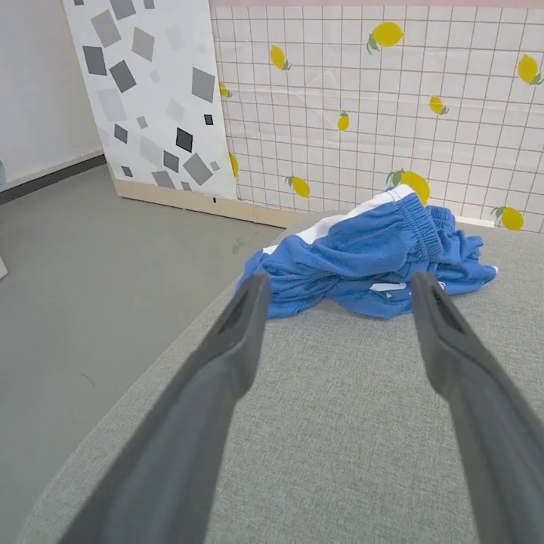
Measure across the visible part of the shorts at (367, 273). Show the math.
Real span ≈ 9.8 cm
Edge pixels: (347, 213), (382, 318)
Span in the image = sqrt((382 - 347)^2 + (318 - 213)^2) = 111 px
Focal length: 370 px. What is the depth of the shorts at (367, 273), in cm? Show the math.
Depth = focal length * real span / span in the image = 370 * 9.8 / 111 = 32.7 cm
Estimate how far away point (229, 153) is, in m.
1.168
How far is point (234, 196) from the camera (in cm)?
125.3
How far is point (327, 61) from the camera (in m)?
0.922
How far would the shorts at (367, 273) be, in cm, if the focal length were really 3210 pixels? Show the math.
Depth = focal length * real span / span in the image = 3210 * 9.8 / 111 = 283.4 cm
